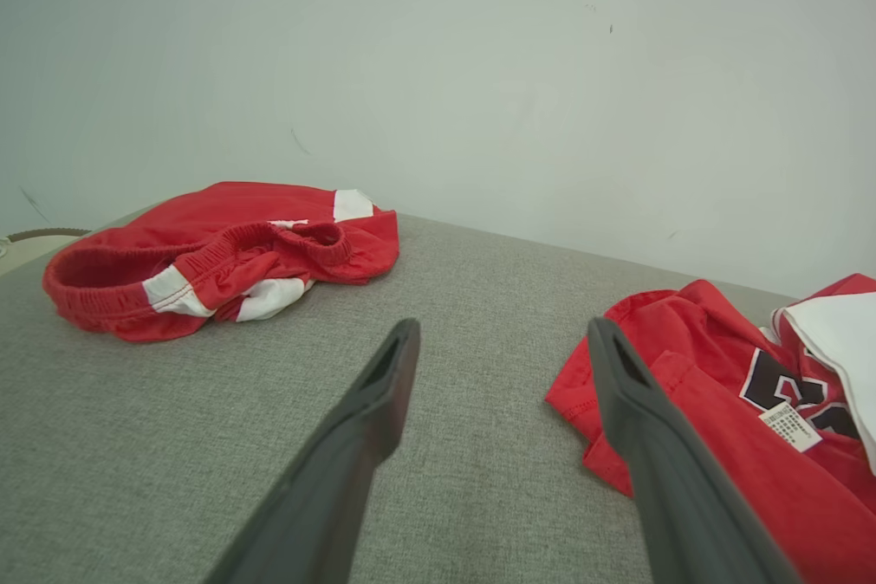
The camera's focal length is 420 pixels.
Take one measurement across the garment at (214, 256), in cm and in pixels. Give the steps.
Actual size: about 22.9 cm
Endpoints: (47, 293), (396, 217)
Size in pixels = sqrt((396 - 47)^2 + (293 - 217)^2) = 357 px
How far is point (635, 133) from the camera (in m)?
0.567
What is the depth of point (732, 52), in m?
0.520
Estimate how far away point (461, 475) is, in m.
0.196
